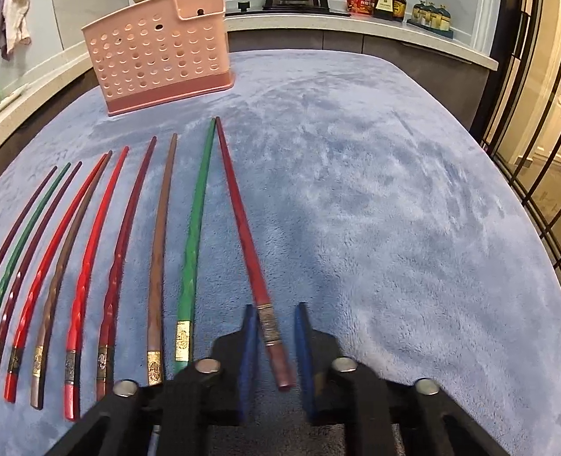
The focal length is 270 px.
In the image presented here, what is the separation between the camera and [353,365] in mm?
75

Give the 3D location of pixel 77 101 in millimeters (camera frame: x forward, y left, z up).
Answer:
(407, 422, 275)

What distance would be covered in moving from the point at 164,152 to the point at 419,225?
0.209 metres

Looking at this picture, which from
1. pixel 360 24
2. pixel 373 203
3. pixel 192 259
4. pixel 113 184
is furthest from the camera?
pixel 360 24

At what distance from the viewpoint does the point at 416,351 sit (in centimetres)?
10.6

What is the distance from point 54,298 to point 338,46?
83.9 centimetres

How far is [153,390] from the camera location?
0.214 feet

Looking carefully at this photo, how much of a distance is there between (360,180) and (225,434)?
0.170m

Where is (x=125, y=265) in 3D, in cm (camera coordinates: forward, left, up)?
(14.4, 9.3, -2.1)

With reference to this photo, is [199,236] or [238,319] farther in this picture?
[199,236]

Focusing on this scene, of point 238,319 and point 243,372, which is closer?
point 243,372

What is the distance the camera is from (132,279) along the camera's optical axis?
137mm

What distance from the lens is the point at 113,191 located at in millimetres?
190

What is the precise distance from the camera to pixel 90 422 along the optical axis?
44 millimetres

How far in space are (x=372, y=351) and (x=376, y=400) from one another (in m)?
0.051

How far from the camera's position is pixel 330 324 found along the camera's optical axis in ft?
0.385

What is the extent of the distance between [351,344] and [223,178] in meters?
0.138

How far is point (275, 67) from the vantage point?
0.365 meters

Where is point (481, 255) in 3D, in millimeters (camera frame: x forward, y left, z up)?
(138, -128, -15)

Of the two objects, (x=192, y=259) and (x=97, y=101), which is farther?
(x=97, y=101)

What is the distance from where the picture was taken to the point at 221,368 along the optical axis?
2.92 inches

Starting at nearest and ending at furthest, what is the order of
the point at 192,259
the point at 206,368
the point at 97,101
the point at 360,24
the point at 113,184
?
the point at 206,368
the point at 192,259
the point at 113,184
the point at 97,101
the point at 360,24

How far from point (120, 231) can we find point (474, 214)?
0.246m
